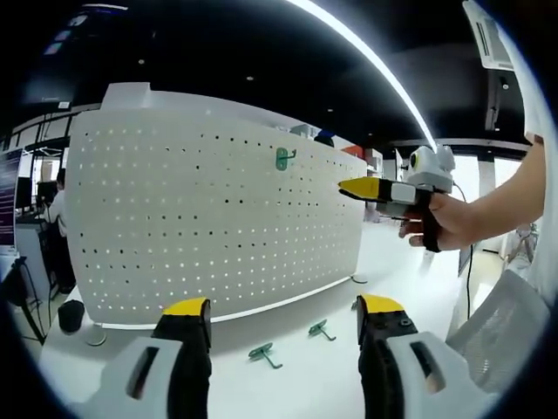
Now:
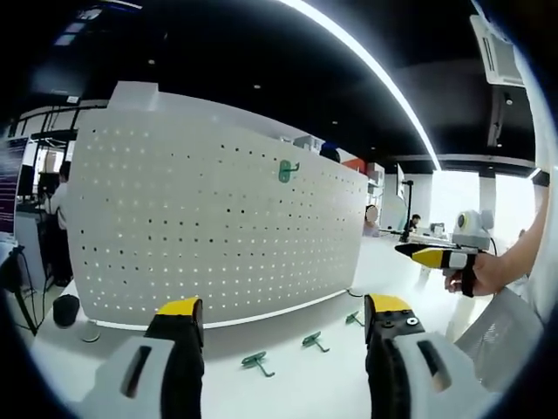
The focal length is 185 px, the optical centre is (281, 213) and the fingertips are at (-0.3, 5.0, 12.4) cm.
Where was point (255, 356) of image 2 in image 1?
[262, 348]
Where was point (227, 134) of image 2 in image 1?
[222, 125]
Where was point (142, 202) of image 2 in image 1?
[139, 200]
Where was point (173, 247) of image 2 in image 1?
[172, 242]
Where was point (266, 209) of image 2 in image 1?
[265, 197]
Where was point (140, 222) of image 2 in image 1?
[139, 219]
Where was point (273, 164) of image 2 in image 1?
[269, 152]
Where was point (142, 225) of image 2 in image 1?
[141, 223]
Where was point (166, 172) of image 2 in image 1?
[161, 167]
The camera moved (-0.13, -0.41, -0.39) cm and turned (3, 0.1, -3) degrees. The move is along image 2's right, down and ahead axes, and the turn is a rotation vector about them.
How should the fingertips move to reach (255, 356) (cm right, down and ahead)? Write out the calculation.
In image 1: (262, 348)
Lens distortion: too large to triangulate
Depth by eye ≈ 22.2 cm
Right of the camera ≈ -4.1 cm
Down from the camera ≈ 22.3 cm
From the fingertips = (right, down, depth) - fingertips = (-4.1, 22.3, 22.2) - (-0.3, 5.0, 12.4) = (-3.8, 17.3, 9.8) cm
Between the fingers? no
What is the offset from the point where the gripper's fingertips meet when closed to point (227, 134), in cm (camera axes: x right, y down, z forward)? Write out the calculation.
In image 1: (222, 125)
Lens distortion: too large to triangulate
Depth by eye ≈ 27.9 cm
Right of the camera ≈ -8.9 cm
Down from the camera ≈ -13.1 cm
From the fingertips = (right, down, depth) - fingertips = (-8.9, -13.1, 27.9) - (-0.3, 5.0, 12.4) = (-8.6, -18.1, 15.5) cm
Between the fingers? no
